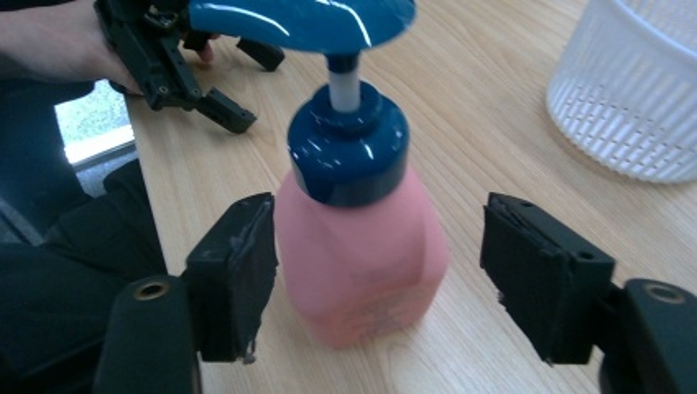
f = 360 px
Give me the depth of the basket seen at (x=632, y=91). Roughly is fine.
207mm
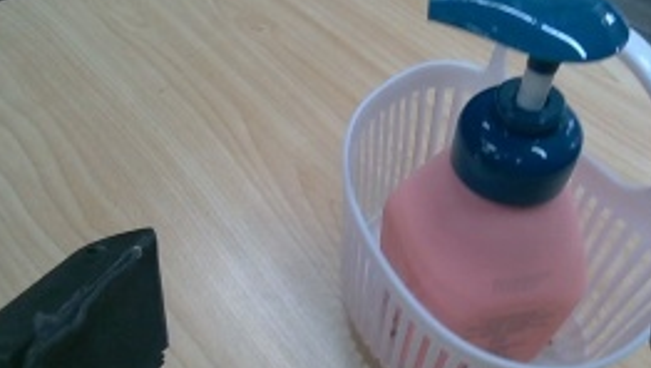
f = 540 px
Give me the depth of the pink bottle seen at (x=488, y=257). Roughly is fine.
169mm
